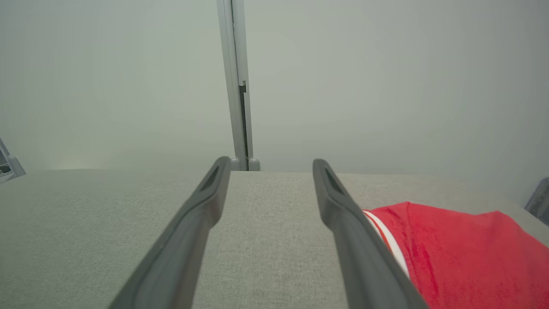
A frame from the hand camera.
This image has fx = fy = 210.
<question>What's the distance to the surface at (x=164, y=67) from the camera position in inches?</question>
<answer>24</answer>
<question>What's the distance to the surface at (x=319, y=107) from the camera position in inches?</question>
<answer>25</answer>
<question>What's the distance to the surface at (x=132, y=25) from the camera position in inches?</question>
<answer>23</answer>
